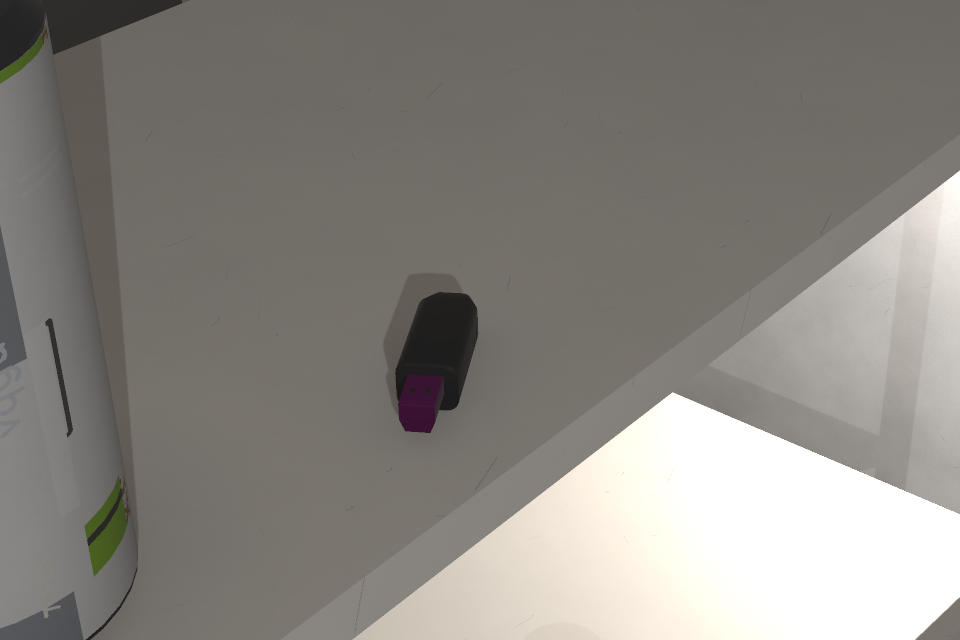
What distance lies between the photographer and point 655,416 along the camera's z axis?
78.3 cm

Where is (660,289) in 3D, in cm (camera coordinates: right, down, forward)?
(4.5, -0.8, 42.9)

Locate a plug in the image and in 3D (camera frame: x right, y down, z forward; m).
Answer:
(435, 359), at (-0.010, 0.009, 0.383)

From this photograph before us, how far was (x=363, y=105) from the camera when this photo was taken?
52.6 cm

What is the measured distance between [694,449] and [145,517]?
435 millimetres

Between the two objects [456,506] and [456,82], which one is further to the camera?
[456,82]

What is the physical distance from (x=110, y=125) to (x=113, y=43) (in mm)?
64

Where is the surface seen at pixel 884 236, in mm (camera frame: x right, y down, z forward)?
(206, -43, 876)

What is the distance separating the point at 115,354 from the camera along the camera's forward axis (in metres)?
0.411

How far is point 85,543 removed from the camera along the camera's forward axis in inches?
12.27

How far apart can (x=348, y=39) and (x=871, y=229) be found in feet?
0.632

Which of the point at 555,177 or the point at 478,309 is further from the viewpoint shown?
the point at 555,177

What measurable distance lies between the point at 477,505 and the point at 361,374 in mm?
53

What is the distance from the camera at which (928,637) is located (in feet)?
2.149

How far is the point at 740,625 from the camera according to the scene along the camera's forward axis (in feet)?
2.177

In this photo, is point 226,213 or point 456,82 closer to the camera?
point 226,213

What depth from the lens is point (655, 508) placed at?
726mm

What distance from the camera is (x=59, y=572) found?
0.308m
